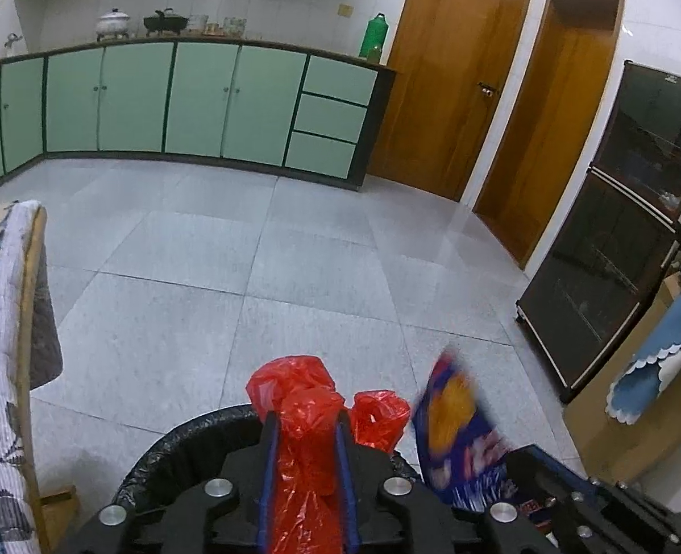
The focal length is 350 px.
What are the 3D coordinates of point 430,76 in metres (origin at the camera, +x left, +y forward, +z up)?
(-0.663, 2.141, 1.447)

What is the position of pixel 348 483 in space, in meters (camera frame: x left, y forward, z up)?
(-0.003, 0.074, -0.049)

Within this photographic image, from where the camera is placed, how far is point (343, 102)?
1.748 m

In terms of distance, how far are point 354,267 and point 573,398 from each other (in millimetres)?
948

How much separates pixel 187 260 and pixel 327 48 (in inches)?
71.15

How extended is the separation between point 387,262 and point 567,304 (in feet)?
2.427

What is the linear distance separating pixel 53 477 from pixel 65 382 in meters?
0.242

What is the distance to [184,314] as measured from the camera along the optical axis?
0.872m

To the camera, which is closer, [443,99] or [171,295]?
[171,295]

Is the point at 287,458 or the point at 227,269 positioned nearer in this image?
the point at 287,458

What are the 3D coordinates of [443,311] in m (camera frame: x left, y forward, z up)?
(-0.379, 1.243, -0.120)

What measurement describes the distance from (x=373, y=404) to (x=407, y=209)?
204.1 centimetres

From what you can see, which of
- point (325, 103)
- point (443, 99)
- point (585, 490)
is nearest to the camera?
point (585, 490)

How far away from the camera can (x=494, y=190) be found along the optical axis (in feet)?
8.130

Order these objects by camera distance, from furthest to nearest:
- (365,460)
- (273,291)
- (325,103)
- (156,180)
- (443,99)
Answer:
(443,99)
(325,103)
(156,180)
(273,291)
(365,460)

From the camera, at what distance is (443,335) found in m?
1.121

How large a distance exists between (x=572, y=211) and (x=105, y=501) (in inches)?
63.72

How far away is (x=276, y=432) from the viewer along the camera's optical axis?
97 millimetres

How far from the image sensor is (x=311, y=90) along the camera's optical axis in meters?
1.695

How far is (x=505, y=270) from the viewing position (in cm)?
180.8

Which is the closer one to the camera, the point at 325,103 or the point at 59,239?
the point at 59,239

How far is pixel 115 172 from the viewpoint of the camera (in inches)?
61.57

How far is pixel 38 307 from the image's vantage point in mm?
303
